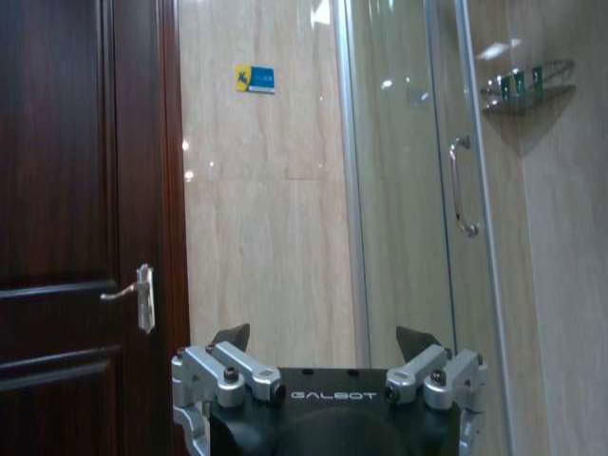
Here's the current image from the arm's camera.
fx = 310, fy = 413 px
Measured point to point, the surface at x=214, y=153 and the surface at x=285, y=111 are 236 mm apart.
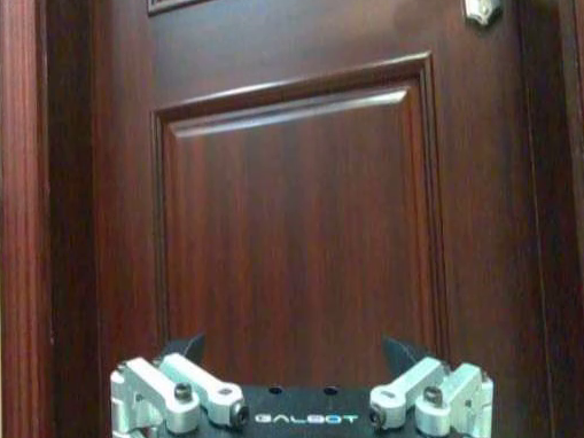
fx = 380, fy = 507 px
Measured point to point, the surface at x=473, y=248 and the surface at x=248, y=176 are 335 mm apart.
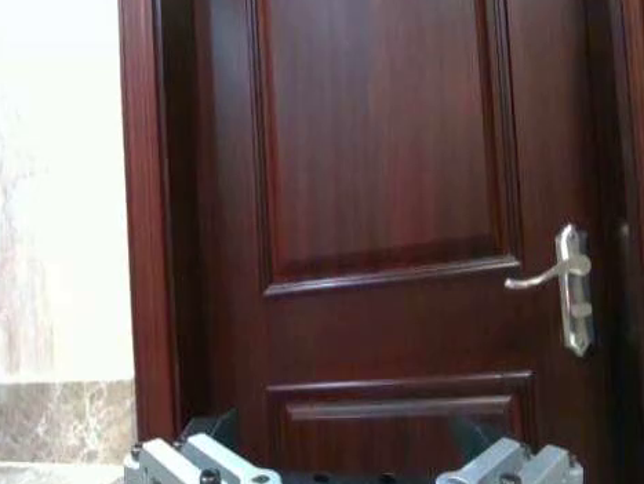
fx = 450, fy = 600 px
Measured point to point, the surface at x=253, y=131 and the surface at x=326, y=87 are 150 mm apart.
